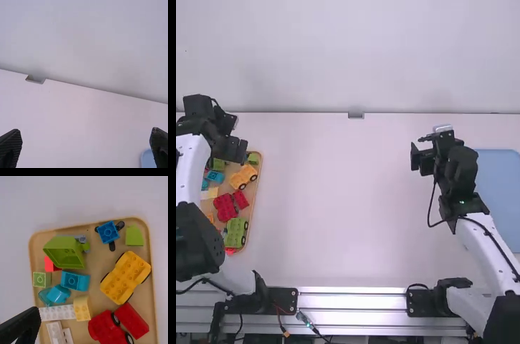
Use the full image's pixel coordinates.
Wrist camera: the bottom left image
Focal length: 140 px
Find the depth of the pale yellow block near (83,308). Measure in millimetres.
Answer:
Approximately 282 millimetres
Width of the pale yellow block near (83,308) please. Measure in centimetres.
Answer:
Approximately 3.4 centimetres
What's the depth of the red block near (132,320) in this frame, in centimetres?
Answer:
Approximately 26.0 centimetres
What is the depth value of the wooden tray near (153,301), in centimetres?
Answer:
Approximately 26.8 centimetres
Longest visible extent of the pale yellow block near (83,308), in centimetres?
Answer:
Approximately 5.0 centimetres
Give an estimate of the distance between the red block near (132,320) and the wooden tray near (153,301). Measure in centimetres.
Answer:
Approximately 5.5 centimetres
